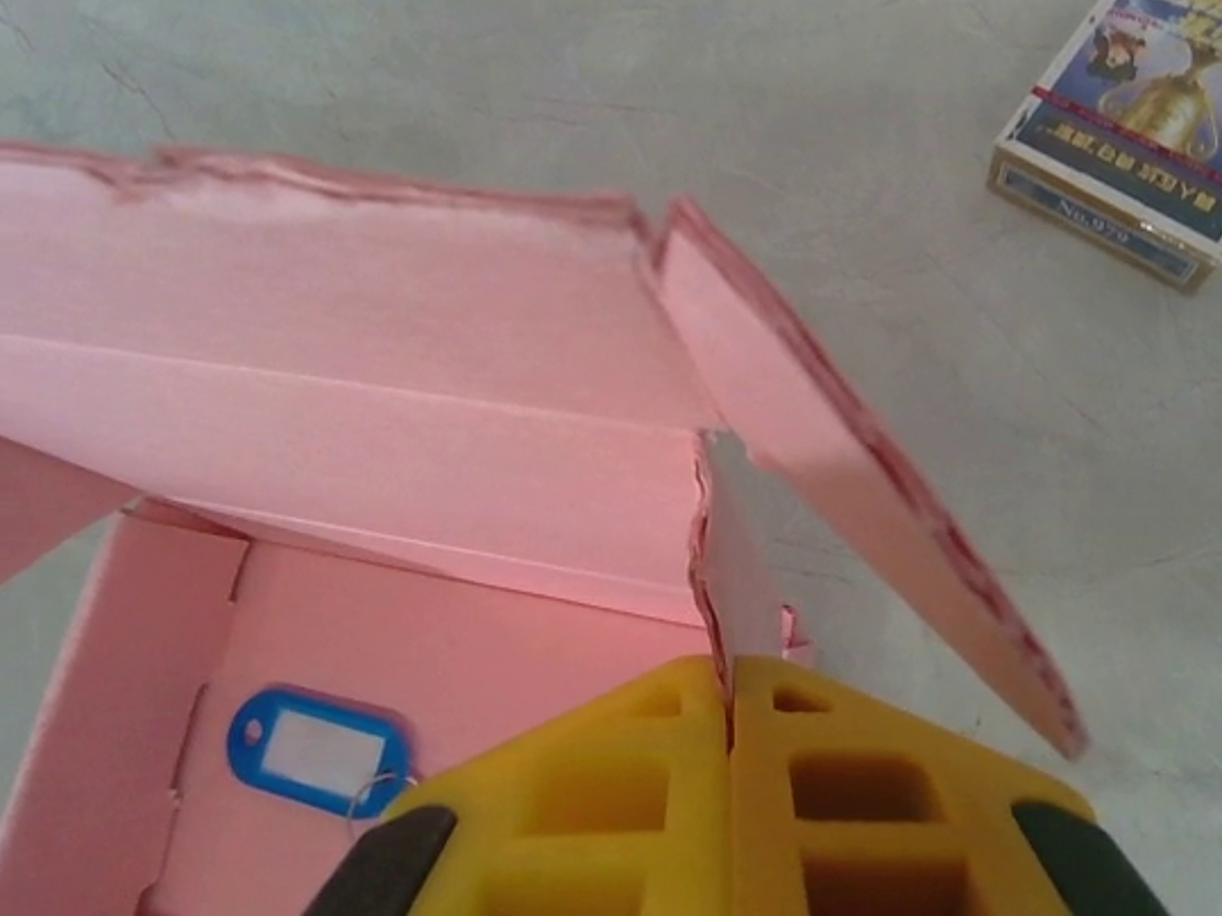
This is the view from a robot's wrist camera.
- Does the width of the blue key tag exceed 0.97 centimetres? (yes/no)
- yes
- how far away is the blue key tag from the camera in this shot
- around 21.0 centimetres
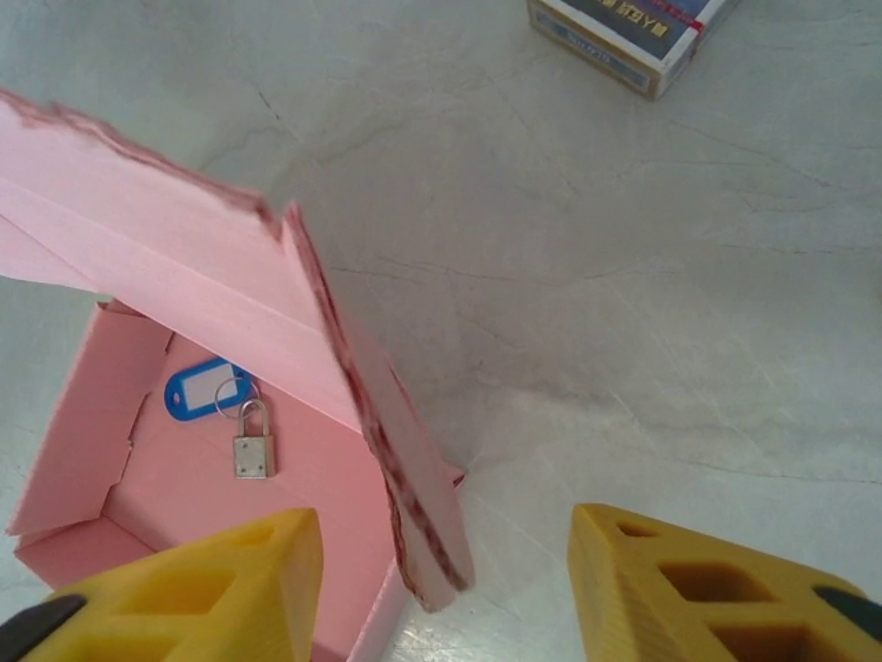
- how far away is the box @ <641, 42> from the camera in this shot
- around 17.9 centimetres
